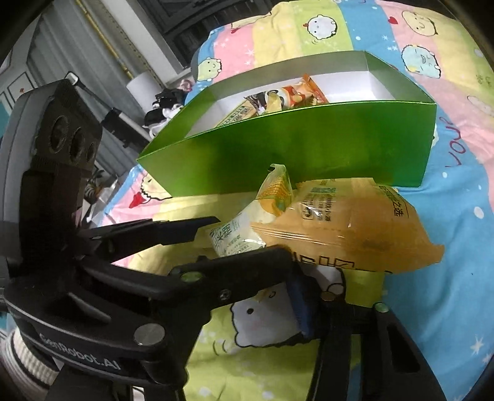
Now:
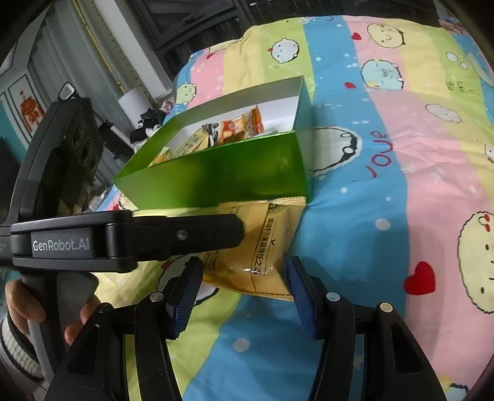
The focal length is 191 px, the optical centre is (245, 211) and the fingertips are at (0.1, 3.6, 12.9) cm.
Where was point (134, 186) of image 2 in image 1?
[165, 165]
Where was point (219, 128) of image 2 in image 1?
[282, 93]
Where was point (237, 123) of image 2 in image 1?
[298, 89]
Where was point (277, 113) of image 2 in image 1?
[337, 86]
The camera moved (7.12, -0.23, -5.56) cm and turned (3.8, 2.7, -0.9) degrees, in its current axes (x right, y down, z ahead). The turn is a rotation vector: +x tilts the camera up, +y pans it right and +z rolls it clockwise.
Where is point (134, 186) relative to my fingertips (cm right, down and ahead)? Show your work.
Same point in image 1: (165, 165)
Lens distortion: too large to triangulate
Depth: about 22.4 cm
Right of the camera: about -14.9 cm
Down from the camera: about -3.4 cm
Offset = (right, down, depth) - fingertips = (-14.9, -3.4, 22.4) - (0.1, 3.6, 12.9) = (-15.0, -7.0, 9.5) cm
Would closing now pinch that exact spot? no
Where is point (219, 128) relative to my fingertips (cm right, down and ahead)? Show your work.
Same point in image 1: (282, 93)
Lens distortion: too large to triangulate
Depth: about 23.0 cm
Right of the camera: about -3.3 cm
Down from the camera: about -10.8 cm
Offset = (right, down, depth) - fingertips = (-3.3, -10.8, 23.0) - (0.1, 3.6, 12.9) = (-3.4, -14.4, 10.1) cm
Would closing now pinch that exact spot? no
